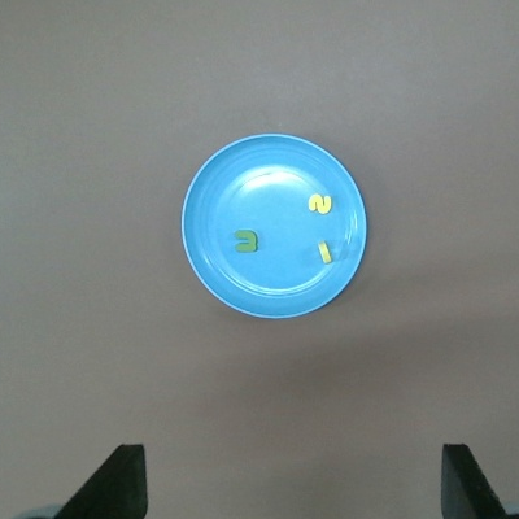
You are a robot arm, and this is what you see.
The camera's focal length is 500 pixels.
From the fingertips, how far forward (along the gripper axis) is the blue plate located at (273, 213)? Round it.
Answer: The blue plate located at (273, 213): 40 centimeters.
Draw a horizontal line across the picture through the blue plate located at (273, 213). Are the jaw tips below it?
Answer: Yes.
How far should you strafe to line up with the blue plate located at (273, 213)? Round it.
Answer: 5 centimeters to the left, approximately.
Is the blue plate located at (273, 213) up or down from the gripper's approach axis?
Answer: You'd move up.
